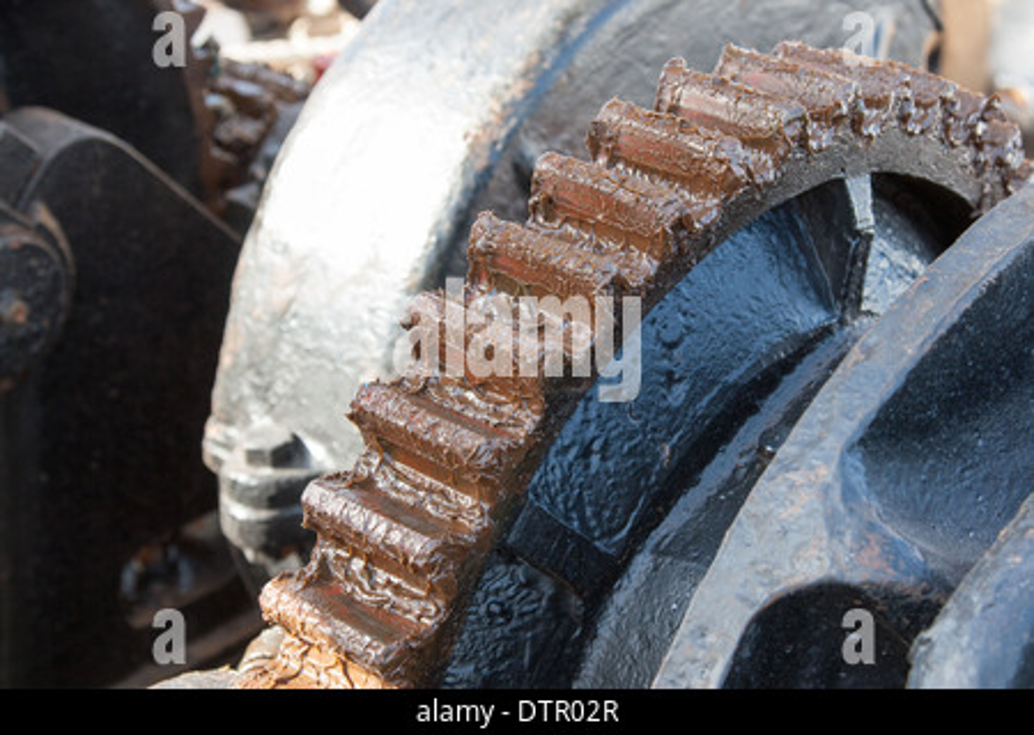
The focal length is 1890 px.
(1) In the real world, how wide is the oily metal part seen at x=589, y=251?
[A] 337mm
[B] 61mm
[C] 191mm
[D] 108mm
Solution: [D] 108mm
